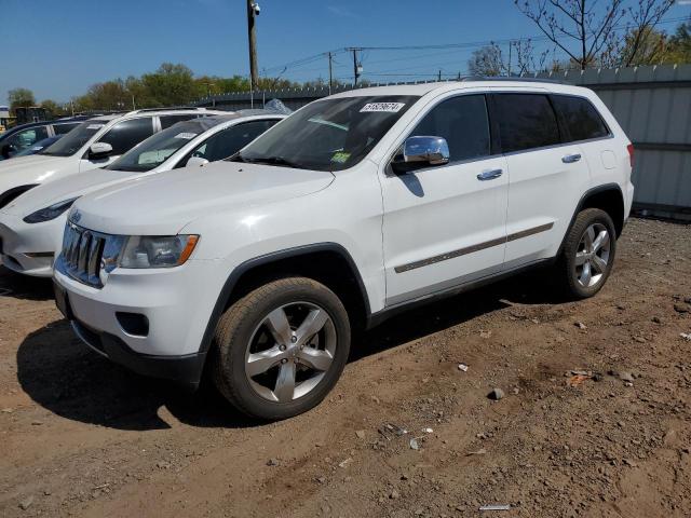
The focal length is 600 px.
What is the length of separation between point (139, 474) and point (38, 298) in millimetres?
3458

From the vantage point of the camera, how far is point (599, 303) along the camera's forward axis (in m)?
5.23

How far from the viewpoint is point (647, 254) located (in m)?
6.95

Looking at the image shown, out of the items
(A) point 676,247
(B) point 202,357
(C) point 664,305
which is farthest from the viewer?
(A) point 676,247

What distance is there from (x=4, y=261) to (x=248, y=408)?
12.8 feet

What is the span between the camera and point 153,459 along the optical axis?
120 inches

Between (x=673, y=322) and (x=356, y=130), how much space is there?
298cm

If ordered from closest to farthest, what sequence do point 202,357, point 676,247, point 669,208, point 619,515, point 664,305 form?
point 619,515 < point 202,357 < point 664,305 < point 676,247 < point 669,208

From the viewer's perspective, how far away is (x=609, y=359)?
161 inches

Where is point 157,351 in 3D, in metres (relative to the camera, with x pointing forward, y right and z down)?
(2.93, -0.92, 0.45)

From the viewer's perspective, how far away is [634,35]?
500 inches

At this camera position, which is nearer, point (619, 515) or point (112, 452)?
point (619, 515)

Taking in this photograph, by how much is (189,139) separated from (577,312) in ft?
13.5

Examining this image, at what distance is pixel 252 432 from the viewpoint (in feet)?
10.8

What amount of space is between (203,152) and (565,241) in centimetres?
365

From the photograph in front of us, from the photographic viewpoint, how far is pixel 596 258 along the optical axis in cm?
527

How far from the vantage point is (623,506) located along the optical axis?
2588mm

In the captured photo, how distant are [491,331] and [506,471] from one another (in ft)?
6.12

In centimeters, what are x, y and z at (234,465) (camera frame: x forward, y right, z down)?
(299, -55, 104)

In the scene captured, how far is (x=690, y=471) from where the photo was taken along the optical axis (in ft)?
9.23

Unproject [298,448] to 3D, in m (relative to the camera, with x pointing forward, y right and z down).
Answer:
(3.13, -0.25, 1.00)

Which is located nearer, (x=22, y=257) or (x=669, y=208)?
(x=22, y=257)

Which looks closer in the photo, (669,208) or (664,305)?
(664,305)
